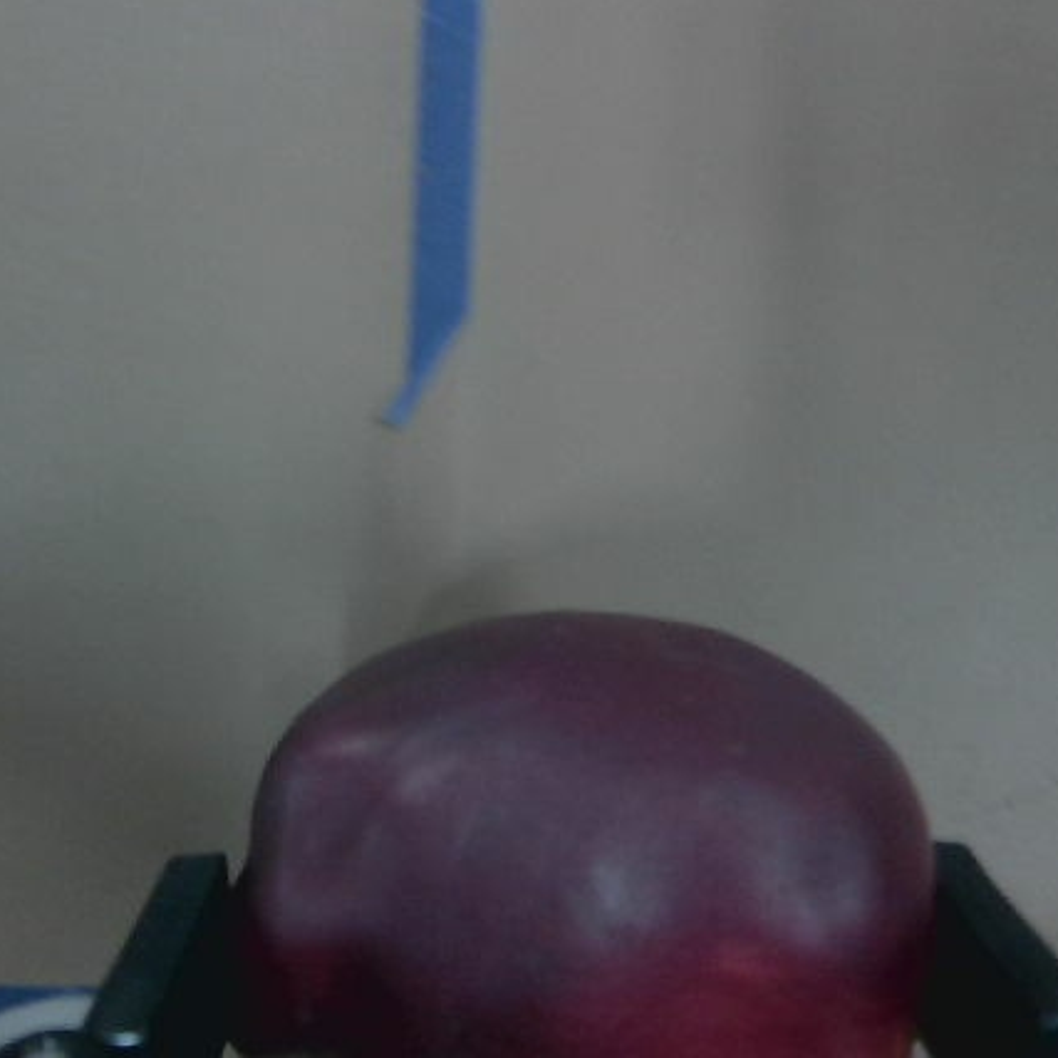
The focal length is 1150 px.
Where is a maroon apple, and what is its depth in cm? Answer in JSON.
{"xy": [556, 833], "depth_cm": 13.3}
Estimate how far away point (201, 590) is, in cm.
19.2
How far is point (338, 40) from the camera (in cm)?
18.9
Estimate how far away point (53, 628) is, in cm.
19.0
